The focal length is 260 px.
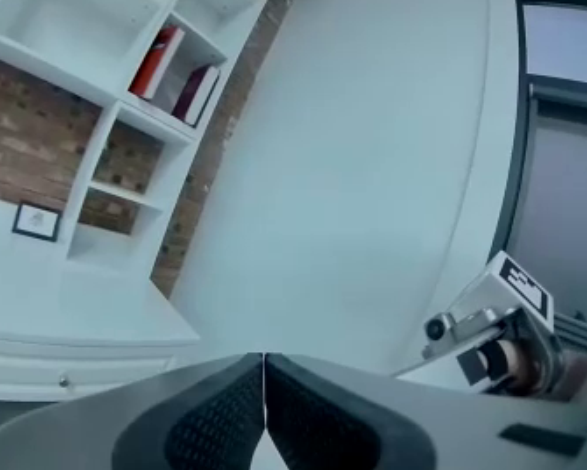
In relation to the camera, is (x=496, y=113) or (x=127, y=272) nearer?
(x=496, y=113)

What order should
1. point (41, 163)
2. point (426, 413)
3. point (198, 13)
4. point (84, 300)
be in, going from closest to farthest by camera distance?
point (426, 413)
point (84, 300)
point (41, 163)
point (198, 13)

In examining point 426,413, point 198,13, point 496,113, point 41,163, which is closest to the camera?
point 426,413

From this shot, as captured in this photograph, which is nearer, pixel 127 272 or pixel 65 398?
pixel 65 398

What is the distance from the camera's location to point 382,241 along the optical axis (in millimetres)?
750

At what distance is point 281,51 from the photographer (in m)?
1.21

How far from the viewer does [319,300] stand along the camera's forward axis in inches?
32.20

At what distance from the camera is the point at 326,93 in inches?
38.72

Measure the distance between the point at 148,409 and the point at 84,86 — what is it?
883 millimetres

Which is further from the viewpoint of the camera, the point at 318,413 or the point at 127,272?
the point at 127,272

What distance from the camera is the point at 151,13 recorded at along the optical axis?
2.011 ft

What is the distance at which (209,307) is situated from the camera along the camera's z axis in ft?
3.57

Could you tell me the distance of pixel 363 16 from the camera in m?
0.96

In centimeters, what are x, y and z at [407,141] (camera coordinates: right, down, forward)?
(35.2, -28.3, 76.5)

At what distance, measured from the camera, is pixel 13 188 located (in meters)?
0.62

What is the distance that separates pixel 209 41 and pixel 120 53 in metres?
0.34

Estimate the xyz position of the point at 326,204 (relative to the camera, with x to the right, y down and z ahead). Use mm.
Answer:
(112, -102, 883)

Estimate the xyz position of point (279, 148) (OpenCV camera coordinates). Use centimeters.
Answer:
(-5.4, -36.0, 106.3)

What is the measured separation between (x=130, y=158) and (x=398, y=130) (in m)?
1.00

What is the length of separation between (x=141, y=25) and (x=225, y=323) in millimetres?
1171

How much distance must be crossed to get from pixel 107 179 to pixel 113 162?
2.89 inches

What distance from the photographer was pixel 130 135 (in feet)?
2.94

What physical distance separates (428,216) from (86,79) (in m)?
0.99
